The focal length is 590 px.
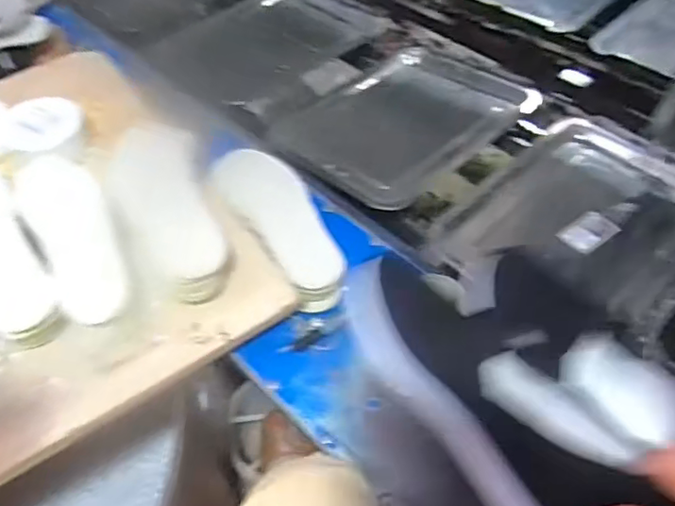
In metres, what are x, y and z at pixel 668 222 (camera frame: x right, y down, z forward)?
(0.436, -0.040, 0.777)

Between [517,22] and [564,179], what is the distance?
389 millimetres

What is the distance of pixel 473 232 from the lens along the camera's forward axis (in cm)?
75.0

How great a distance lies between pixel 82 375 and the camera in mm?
611

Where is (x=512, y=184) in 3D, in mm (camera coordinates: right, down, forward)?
(242, -95, 821)

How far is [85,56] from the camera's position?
3.033ft

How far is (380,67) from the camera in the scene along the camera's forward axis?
3.228ft

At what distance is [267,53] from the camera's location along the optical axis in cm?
97.7

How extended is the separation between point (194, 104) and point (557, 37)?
641mm

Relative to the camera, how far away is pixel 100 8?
1180 millimetres

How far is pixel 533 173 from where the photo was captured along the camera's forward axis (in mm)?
837

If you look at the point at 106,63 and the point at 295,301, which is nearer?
the point at 295,301

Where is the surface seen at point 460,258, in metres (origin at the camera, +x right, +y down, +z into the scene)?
(0.144, 0.006, 0.696)

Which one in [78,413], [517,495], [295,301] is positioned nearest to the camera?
[517,495]

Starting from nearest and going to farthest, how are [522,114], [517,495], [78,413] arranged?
1. [517,495]
2. [78,413]
3. [522,114]

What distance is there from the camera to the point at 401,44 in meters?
1.041

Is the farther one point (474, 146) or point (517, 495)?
point (474, 146)

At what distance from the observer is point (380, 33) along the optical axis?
105.4 cm

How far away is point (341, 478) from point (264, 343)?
0.658 feet

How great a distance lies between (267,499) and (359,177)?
1.431ft

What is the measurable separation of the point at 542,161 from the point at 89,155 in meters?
0.641

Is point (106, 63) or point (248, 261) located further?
point (106, 63)

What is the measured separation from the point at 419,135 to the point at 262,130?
24.4cm
